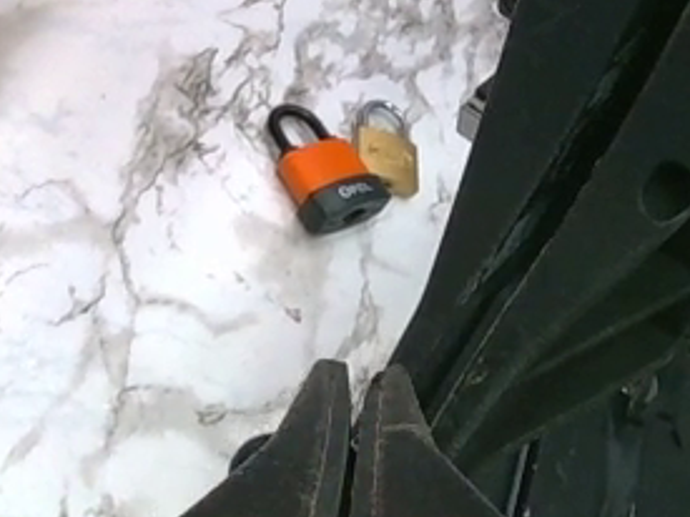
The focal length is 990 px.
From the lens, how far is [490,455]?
0.602 ft

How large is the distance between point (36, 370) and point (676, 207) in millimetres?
305

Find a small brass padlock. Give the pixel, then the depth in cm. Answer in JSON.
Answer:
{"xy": [387, 149], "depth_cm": 53.3}

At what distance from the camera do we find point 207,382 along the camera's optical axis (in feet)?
1.401

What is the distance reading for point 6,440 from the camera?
37.5 centimetres

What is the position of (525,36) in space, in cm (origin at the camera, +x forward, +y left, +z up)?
(15.5, -2.9, 3.5)

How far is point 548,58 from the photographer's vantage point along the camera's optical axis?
15.3cm

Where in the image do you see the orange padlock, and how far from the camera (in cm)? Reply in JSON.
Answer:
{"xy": [329, 176], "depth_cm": 49.0}

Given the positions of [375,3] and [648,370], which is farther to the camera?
[375,3]

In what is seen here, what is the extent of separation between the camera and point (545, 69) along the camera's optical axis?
15.4 centimetres

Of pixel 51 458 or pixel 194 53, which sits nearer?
pixel 51 458

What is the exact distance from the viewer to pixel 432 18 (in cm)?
62.6

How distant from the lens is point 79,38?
1.581 feet

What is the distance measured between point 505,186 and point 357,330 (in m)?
0.323

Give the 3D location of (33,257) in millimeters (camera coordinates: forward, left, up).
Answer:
(417, 129, 0)

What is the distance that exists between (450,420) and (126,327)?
28.0cm

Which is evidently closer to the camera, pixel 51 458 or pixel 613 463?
pixel 51 458

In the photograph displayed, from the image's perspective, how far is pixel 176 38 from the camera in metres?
0.513

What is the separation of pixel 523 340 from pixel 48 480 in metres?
0.268
